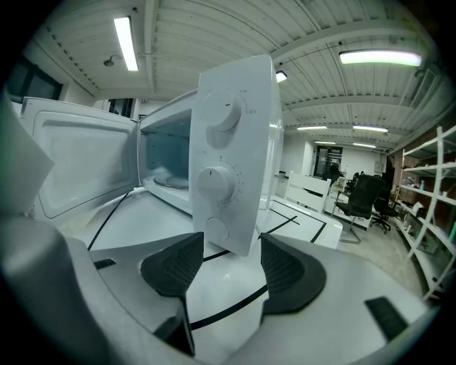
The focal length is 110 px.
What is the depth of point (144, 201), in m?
0.259
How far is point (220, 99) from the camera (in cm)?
8.9
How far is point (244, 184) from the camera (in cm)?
10.2
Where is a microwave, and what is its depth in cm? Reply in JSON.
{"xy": [204, 152], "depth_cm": 11.9}
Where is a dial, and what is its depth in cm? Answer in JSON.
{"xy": [216, 182], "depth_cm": 10.3}
